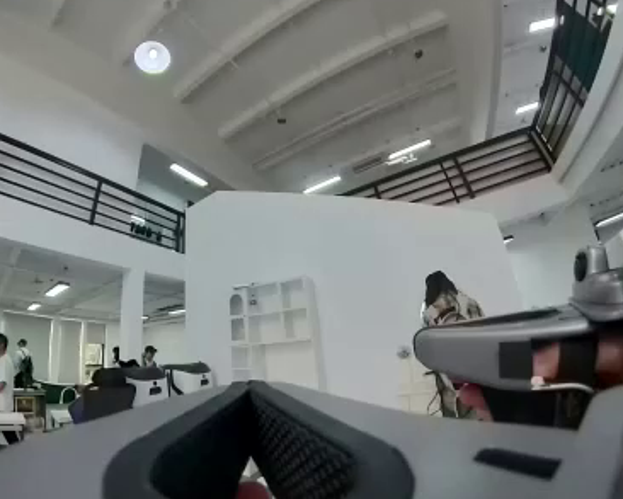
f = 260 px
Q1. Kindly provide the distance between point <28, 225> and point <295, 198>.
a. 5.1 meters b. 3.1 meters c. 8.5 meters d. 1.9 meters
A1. b

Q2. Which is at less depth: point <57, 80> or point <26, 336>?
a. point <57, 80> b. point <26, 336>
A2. a

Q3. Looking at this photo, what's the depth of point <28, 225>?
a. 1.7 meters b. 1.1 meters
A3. a

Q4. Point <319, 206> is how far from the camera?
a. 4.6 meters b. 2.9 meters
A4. b

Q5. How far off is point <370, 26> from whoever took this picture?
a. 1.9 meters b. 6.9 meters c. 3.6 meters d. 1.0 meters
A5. c

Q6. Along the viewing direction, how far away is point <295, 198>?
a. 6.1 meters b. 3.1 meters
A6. b

